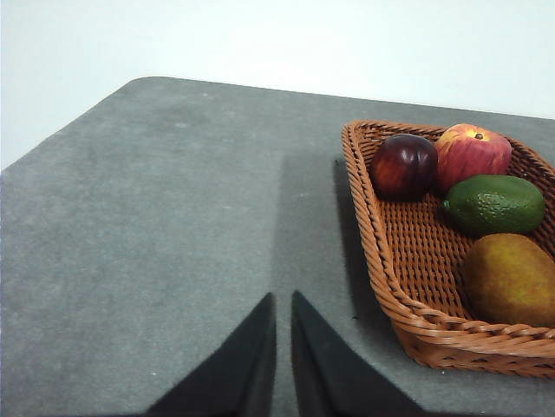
Of the brownish-orange oval fruit @ (511,279) and the green fruit @ (494,204), the more remote from the camera is the green fruit.
The camera sees the spot at (479,404) at a depth of 226 millimeters.
The woven wicker basket @ (408,313) sits 200 millimeters from the camera.
Depth comparison of the spot at (358,329) and the spot at (101,91): the farther is the spot at (101,91).
The depth of the spot at (336,242) is 341 millimeters.
The camera sees the spot at (388,123) at a depth of 431 millimeters.
